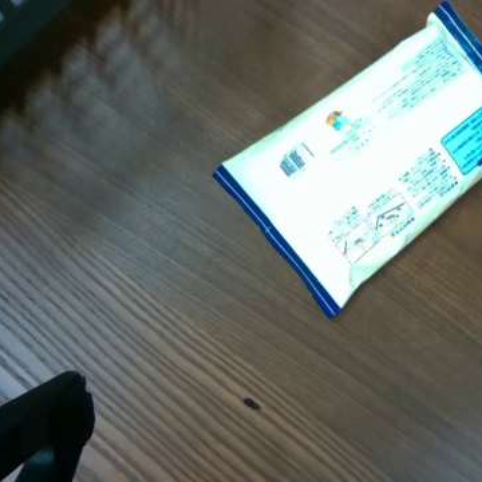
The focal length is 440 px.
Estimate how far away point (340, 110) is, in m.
0.330
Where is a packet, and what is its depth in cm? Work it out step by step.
Location: (344, 182)
Endpoints: (334, 93), (435, 218)
Size in the image = √((435 - 334)² + (218 - 93)²) = 161 px
True size ≈ 12.3 cm
Distance = focal length × true size / size in the image = 440 × 12.3 / 161 = 33.6 cm
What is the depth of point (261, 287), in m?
0.325
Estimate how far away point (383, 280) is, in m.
0.339
